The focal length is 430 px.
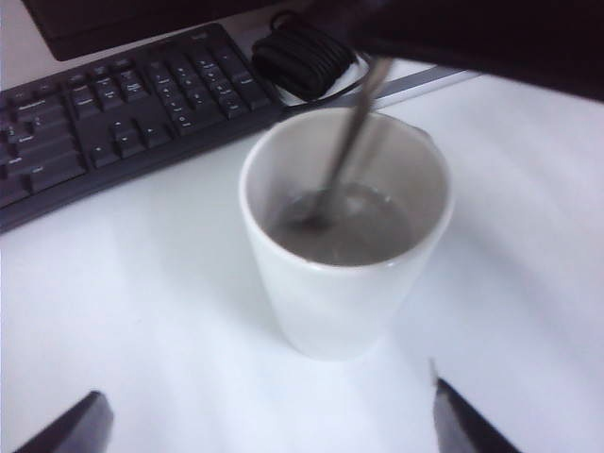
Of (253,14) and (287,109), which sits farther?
(253,14)

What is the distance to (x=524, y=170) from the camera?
1.084 feet

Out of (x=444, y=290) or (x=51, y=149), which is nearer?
(x=444, y=290)

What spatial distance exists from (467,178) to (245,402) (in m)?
0.224

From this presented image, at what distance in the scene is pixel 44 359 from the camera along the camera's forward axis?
253 millimetres

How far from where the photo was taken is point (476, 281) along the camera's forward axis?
0.279 meters

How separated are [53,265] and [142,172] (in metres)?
0.087

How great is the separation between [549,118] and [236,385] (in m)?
0.325

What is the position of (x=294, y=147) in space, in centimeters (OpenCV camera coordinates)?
(-0.7, -3.7, 19.5)

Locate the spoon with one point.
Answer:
(344, 156)

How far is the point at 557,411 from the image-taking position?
0.235 m

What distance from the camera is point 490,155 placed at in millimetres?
340

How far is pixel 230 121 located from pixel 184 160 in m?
0.049

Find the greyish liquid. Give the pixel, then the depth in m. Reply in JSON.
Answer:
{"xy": [354, 227], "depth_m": 0.228}

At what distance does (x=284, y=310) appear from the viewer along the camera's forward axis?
8.11 inches

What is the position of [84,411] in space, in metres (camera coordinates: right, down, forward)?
(-0.045, 0.037, 0.087)

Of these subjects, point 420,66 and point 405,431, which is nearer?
point 405,431

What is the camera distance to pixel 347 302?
0.551 feet

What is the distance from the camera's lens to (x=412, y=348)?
25.5 cm
